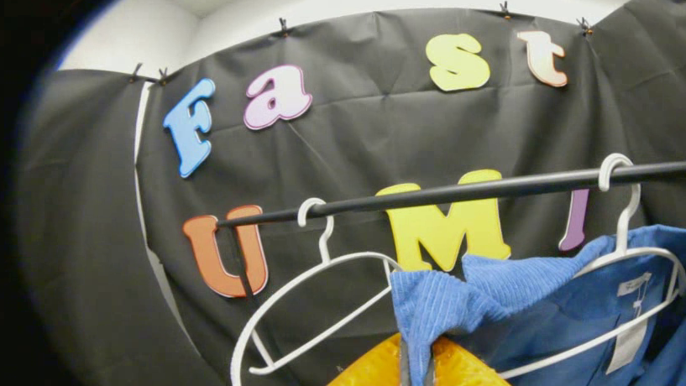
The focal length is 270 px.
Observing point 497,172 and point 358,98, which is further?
point 358,98

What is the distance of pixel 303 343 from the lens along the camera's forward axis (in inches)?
25.79

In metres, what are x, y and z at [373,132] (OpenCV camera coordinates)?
(0.072, -0.179, 0.679)

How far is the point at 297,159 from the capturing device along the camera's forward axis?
0.709 meters

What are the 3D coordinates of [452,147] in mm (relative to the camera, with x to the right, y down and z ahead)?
(274, -138, 636)

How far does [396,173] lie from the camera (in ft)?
2.169

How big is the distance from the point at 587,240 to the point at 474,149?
1.563ft

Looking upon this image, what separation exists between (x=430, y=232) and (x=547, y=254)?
346 millimetres

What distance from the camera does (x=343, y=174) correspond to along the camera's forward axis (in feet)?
2.262

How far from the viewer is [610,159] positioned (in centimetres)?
13.2

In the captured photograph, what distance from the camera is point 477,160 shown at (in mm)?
617

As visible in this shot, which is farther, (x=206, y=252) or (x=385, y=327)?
(x=206, y=252)

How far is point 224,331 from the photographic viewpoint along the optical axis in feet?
2.384

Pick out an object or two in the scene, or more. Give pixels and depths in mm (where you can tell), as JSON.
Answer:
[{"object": "white hanger", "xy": [639, 253]}, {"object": "empty hanger", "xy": [302, 304]}, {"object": "blue shirt", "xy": [597, 304]}, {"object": "rail", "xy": [505, 184], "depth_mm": 186}]

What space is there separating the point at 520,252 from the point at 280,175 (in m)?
0.679

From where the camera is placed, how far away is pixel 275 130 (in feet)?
2.348

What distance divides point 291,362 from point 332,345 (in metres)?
0.173
